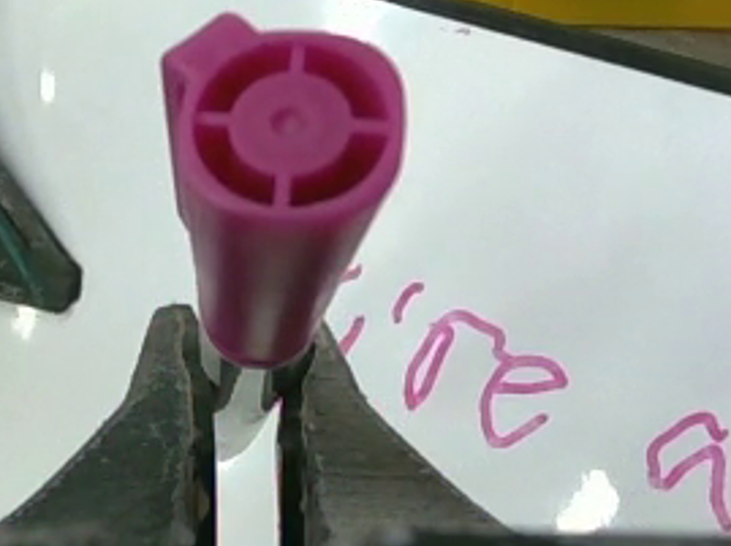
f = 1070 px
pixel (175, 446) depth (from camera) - 3.8 in
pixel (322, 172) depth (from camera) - 2.5 in
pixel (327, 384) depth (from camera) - 4.6 in
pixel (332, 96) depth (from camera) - 2.4 in
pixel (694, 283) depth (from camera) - 9.7 in
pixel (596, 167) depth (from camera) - 9.9 in
